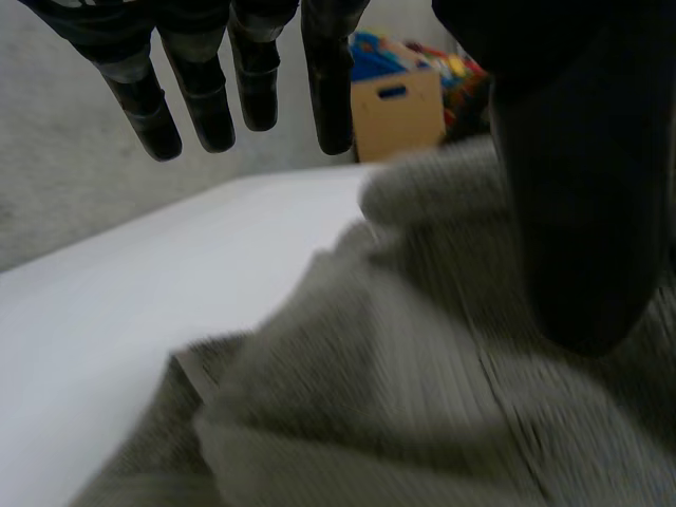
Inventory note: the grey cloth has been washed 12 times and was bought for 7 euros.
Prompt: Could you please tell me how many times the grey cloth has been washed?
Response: The grey cloth has been washed 12 times.

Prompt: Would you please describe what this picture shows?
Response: Black robotic fingers hang over a crumpled grey towel-like cloth on a white surface, with a cardboard box and colourful items in the blurry background.

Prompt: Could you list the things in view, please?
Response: Black robot fingers, grey cloth, white surface, cardboard box, colourful items, grey wall

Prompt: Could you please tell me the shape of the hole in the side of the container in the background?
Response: The hole is an elongated oval.

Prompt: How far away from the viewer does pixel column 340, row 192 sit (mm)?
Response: Maybe 586 mm.

